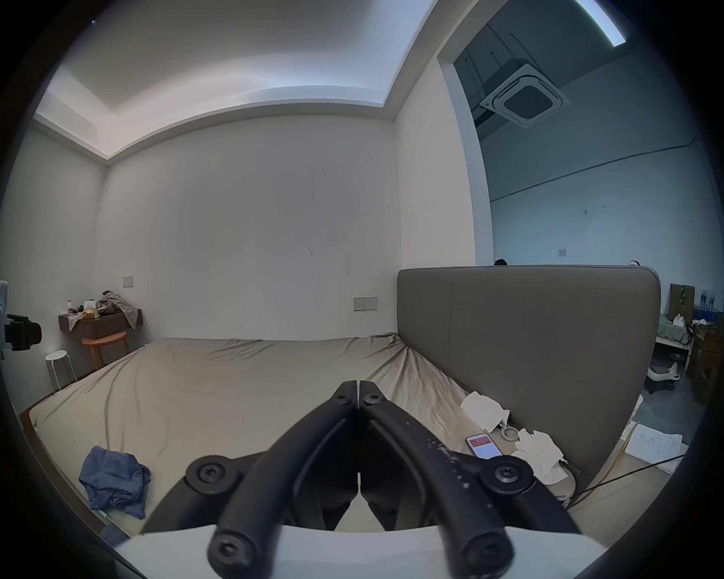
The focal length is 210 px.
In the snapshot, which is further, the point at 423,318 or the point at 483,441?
the point at 423,318

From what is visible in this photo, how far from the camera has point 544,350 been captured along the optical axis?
40.3cm

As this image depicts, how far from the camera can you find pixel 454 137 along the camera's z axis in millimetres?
805

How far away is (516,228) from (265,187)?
18.604 ft

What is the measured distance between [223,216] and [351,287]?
1.136 meters

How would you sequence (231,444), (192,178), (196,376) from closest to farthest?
1. (231,444)
2. (196,376)
3. (192,178)

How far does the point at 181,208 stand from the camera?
1256mm

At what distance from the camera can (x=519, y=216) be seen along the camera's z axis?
4.310 m

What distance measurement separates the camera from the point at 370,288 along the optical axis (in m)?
1.581

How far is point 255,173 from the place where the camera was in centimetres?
136.2

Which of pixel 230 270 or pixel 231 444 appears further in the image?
pixel 230 270

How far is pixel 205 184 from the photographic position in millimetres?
1286

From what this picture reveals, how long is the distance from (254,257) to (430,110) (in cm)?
153.6

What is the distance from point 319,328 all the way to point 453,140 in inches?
57.41

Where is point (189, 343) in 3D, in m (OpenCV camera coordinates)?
(-1.287, 0.403, 1.224)

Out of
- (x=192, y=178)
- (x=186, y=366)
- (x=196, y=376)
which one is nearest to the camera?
(x=196, y=376)

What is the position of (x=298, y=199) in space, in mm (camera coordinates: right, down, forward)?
(-471, -666, 1443)

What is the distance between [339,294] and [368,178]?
929 millimetres

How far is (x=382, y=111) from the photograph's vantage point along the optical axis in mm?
1406

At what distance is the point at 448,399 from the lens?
28.28 inches

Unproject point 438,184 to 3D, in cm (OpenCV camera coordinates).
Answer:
(40.9, -56.6, 101.2)

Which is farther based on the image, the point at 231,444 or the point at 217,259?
the point at 217,259

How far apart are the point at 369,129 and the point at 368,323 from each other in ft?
5.351
